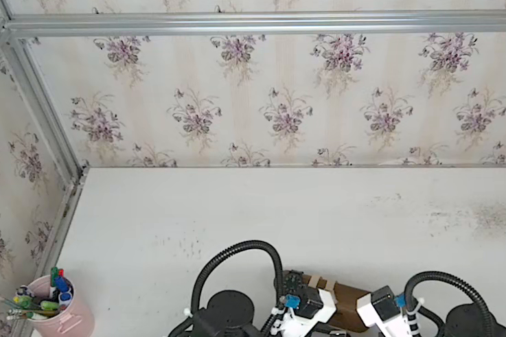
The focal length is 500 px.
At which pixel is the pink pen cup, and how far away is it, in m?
(51, 303), 0.839 m
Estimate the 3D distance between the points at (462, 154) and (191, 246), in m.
0.691
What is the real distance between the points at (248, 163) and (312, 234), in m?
0.270
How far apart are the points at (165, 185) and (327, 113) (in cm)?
42.6
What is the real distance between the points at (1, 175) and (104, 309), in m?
0.324
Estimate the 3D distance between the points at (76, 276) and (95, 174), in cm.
26.4
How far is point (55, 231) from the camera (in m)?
1.152
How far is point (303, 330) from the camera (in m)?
0.626
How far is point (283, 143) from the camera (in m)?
1.204
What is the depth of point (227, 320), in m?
0.577
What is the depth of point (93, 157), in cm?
121.9
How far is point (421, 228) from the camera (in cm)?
110.9
